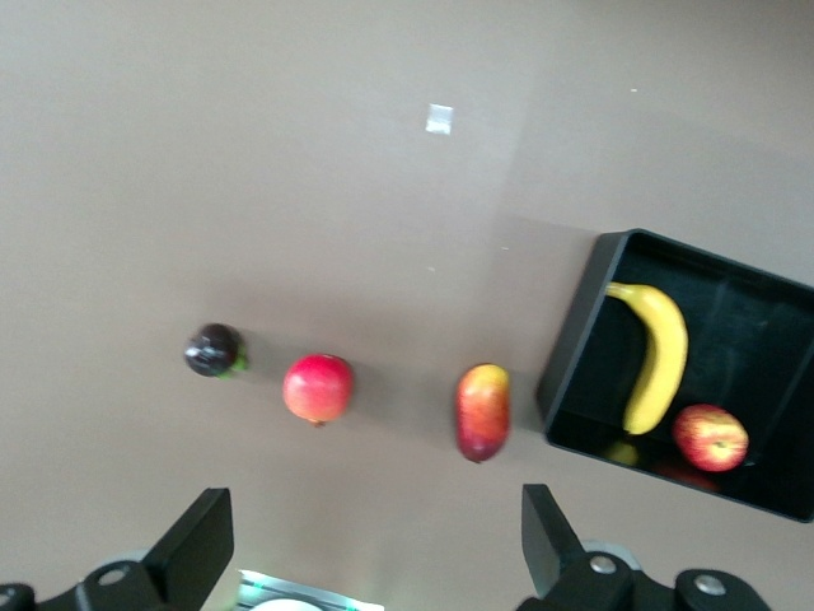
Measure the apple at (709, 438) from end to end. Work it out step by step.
True span ≈ 7.3 cm
Edge pixels: (692, 464), (727, 412)
Span in pixels = √((727 - 692)² + (464 - 412)²) = 63 px
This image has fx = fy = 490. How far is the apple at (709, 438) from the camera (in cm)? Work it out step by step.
Distance from the camera = focal length · true span / span in pixels = 490 · 7.3 / 63 = 56.8 cm
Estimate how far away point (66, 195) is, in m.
0.57
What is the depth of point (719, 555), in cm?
66.5
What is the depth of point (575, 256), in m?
0.58
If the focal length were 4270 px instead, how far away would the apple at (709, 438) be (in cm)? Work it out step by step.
Distance from the camera = focal length · true span / span in pixels = 4270 · 7.3 / 63 = 494.8 cm
